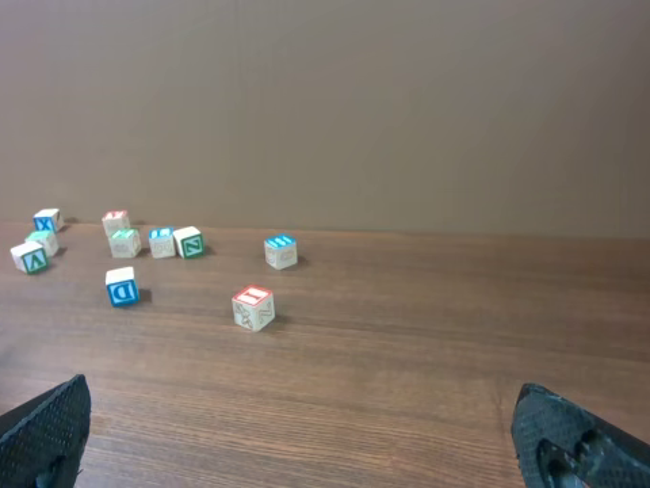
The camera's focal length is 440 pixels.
Input: Does the pale cube @ x=253, y=300 have a width larger than 27 mm? (yes/no)
Output: yes
Input: How far into the scene is the pale cube @ x=253, y=300, counting from the camera (mm)?
Output: 419
